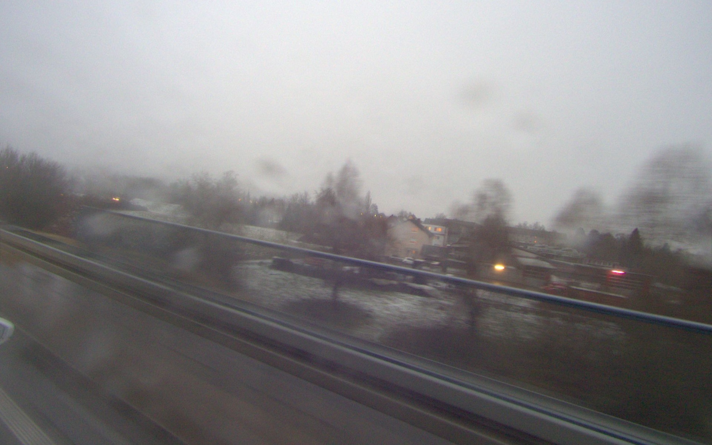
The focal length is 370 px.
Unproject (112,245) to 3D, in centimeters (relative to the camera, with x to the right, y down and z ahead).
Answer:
(-430, 22, 641)

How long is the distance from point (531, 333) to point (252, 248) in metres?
14.0

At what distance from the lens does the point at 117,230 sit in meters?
6.26

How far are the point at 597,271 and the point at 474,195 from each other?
14.8 m

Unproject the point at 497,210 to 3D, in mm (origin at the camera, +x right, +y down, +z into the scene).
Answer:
(12719, -1938, 33176)

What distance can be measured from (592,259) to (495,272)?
9142mm

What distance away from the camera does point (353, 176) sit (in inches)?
1624

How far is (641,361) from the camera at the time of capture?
20248 millimetres

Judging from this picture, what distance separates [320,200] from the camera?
136 feet

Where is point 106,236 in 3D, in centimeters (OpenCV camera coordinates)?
(-447, 7, 651)

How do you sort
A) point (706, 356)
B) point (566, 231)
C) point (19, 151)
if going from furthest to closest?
point (19, 151)
point (566, 231)
point (706, 356)

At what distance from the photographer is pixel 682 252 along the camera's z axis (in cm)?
2086

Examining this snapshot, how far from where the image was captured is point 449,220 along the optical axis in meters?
35.4

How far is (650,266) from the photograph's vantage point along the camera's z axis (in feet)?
62.4

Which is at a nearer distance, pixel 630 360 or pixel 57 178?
pixel 630 360

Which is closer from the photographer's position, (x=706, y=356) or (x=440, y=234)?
(x=706, y=356)

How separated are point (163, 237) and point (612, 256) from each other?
25.5 meters

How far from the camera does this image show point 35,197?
36.6 m

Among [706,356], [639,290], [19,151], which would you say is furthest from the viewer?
[19,151]

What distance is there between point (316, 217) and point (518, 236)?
89.9ft

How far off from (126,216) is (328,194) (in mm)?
34659

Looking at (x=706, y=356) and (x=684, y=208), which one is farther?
(x=706, y=356)

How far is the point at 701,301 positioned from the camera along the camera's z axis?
18.9 metres
